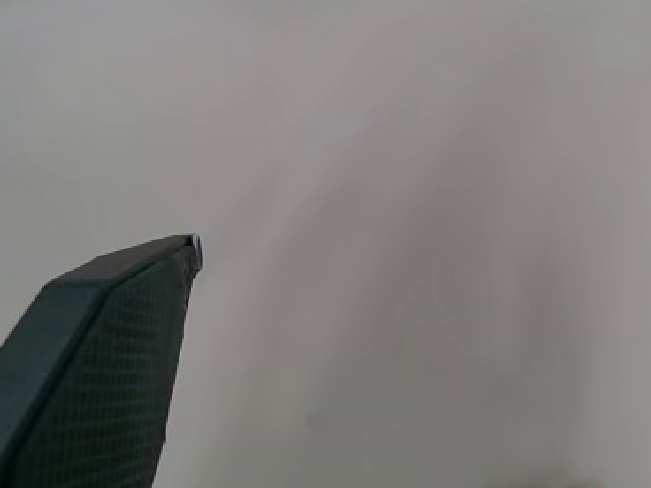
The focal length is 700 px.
distance from camera to pixel x=414, y=172?
Answer:
Its depth is about 24 cm.
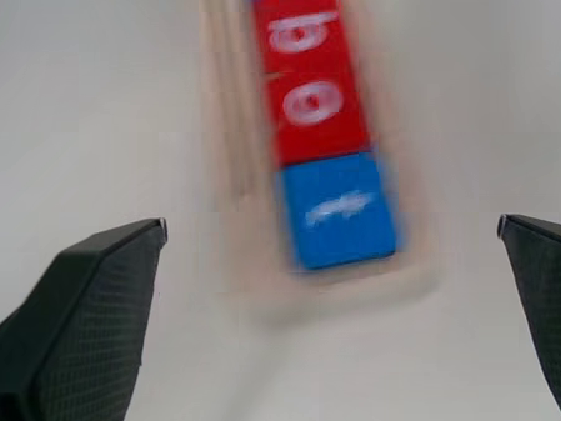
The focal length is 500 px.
distance from camera to pixel x=352, y=199?
Answer:
Its depth is about 13 cm.
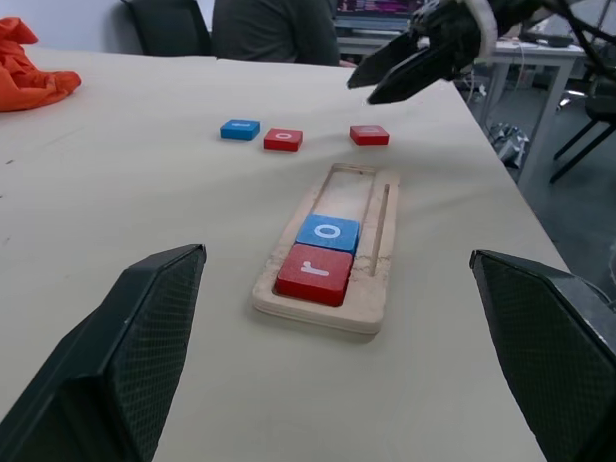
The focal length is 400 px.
distance from camera to pixel x=194, y=276?
Answer:
Its depth is about 9 cm.
